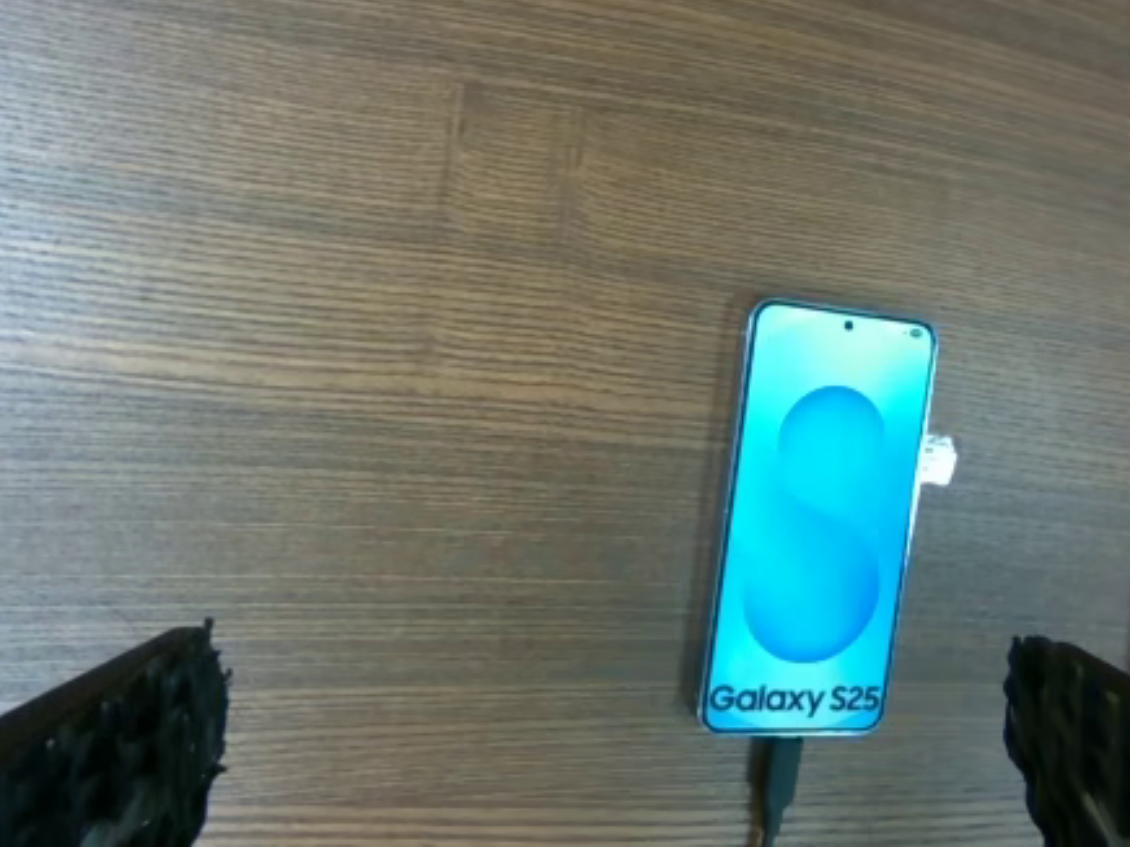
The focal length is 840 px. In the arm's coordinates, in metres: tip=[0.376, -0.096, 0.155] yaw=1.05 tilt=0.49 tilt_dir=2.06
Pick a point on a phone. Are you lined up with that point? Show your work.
Phone: at (841, 363)
Going straight down, the gripper lands at: (475, 467)
Offset right in the image ≈ 0.120 m
Offset up in the image ≈ 0.033 m
Image right, in the arm's axes = (cos(yaw), sin(yaw)) = (cos(1.05), sin(1.05)) = (0.498, 0.867)
Image up, in the arm's axes = (-sin(yaw), cos(yaw)) = (-0.867, 0.498)
Move = offset right × image right + offset up × image up = 0.120 × (0.498, 0.867) + 0.033 × (-0.867, 0.498) = (0.031, 0.120) m
Target = tip + move = (0.376, -0.096) + (0.031, 0.120) = (0.407, 0.024) m
Length of the move = √(0.031² + 0.120²) = 0.124 m
Lined up (within 0.02 m)? 0.124 ≥ 0.02, so no
